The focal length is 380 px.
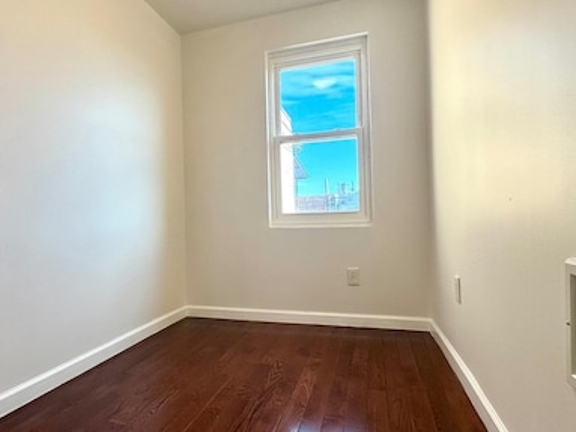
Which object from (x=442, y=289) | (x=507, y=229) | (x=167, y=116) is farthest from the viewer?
(x=167, y=116)

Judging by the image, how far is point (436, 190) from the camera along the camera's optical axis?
256 centimetres

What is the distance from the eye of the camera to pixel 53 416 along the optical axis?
4.88 ft

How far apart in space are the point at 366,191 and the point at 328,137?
0.51 metres

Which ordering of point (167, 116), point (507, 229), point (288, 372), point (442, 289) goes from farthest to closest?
1. point (167, 116)
2. point (442, 289)
3. point (288, 372)
4. point (507, 229)

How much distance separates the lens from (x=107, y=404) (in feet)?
5.30

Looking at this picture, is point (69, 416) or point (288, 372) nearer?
point (69, 416)

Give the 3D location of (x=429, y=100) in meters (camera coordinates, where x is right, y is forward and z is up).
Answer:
(0.89, 2.72, 0.76)

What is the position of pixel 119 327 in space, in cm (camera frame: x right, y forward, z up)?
(-106, 226, -70)

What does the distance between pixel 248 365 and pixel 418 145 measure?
186 centimetres

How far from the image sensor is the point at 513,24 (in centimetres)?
124

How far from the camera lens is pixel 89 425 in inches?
56.6

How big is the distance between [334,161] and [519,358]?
2.00 m

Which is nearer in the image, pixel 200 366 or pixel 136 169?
pixel 200 366

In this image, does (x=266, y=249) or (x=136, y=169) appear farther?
(x=266, y=249)

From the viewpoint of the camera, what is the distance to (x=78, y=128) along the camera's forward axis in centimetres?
195

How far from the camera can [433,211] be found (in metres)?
2.68

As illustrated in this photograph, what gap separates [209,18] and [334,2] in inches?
37.2

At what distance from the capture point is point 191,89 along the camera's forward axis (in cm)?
313

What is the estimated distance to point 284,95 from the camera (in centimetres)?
312

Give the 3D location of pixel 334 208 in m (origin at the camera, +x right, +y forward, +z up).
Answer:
(0.32, 3.03, 0.06)

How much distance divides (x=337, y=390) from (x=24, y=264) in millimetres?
1556

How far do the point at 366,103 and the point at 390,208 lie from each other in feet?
2.61
